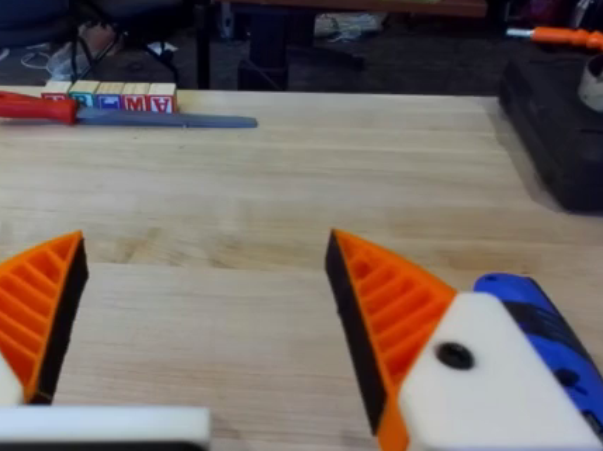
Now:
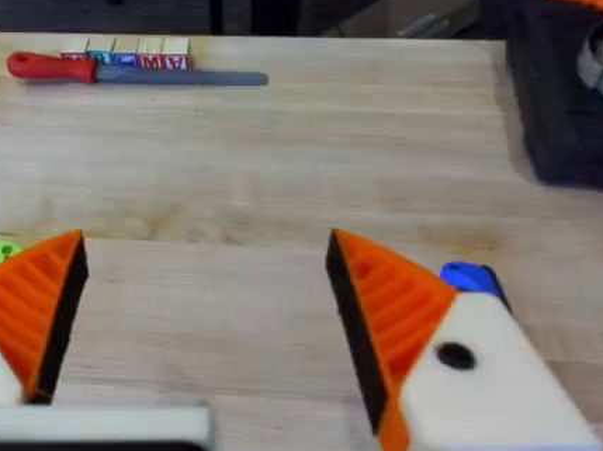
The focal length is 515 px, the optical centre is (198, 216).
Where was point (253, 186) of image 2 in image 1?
[245, 212]
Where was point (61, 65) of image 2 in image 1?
[40, 104]
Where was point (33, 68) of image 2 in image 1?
[10, 105]
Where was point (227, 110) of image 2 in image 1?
[214, 147]
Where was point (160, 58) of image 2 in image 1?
[145, 99]
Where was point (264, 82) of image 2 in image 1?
[254, 124]
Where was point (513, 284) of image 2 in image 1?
[561, 309]
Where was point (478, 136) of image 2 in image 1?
[486, 171]
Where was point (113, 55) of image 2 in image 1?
[96, 96]
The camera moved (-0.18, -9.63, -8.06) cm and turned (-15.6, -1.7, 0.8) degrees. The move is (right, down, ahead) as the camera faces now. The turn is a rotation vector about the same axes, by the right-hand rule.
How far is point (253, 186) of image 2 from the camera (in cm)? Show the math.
Same point in image 1: (245, 212)
Lens distortion: small
Corrected for the turn = (245, 212) rotated by (15.6, 1.7, -0.8) degrees = (262, 67)
Disparity in y = 67 - 186 = -119 px
Pixels from centre = 67 - 216 = -149 px
Depth = (focal length * move down - pixels from centre * move ahead) / disparity = (515 * (-9.63) - (-149) * (-8.06)) / (-119) = (-4959.45 - 1200.94) / (-119) = -6160.39 / (-119) = 51.8 cm
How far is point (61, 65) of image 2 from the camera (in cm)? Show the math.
Same point in image 1: (40, 104)
Lens distortion: small
Corrected for the turn = (40, 104) rotated by (15.6, 1.7, -0.8) degrees = (38, -52)
Disparity in y = -52 - 65 = -117 px
Pixels from centre = -52 - 216 = -268 px
Depth = (focal length * move down - pixels from centre * move ahead) / disparity = (515 * (-9.63) - (-268) * (-8.06)) / (-117) = (-4959.45 - 2160.08) / (-117) = -7119.53 / (-117) = 60.9 cm
